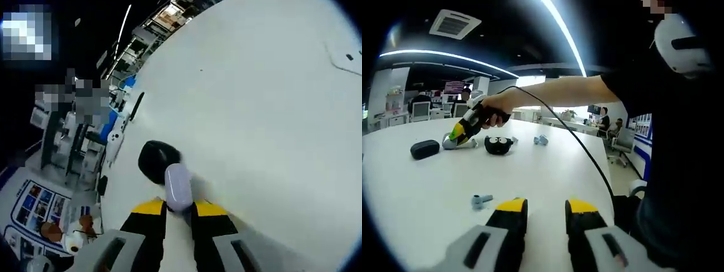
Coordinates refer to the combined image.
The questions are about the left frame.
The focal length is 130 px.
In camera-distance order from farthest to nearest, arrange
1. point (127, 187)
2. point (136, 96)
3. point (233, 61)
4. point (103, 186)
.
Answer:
1. point (136, 96)
2. point (103, 186)
3. point (127, 187)
4. point (233, 61)

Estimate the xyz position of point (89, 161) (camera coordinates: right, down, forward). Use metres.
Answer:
(-1.499, 0.402, 1.767)

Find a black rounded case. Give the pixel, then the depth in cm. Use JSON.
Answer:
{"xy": [155, 161], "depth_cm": 16.4}

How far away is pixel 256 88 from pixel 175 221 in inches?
6.83

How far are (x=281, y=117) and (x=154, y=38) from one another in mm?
6086

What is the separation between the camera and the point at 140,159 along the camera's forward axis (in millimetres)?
201

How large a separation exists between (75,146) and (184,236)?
259.6cm

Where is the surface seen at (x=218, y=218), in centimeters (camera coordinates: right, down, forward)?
(2.5, 5.5, 7.3)

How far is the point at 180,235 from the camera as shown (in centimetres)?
11.6

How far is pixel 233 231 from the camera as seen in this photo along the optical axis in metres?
0.059

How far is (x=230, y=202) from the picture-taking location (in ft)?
0.314

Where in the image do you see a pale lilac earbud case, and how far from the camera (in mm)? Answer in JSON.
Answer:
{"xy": [178, 186], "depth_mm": 108}

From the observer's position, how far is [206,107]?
168mm

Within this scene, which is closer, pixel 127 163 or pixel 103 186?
pixel 127 163

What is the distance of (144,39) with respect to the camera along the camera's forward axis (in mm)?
4303

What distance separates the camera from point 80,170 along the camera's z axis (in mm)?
2165

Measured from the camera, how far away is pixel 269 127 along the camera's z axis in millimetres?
93

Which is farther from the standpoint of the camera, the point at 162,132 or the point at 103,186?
the point at 103,186

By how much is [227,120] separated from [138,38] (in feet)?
19.958
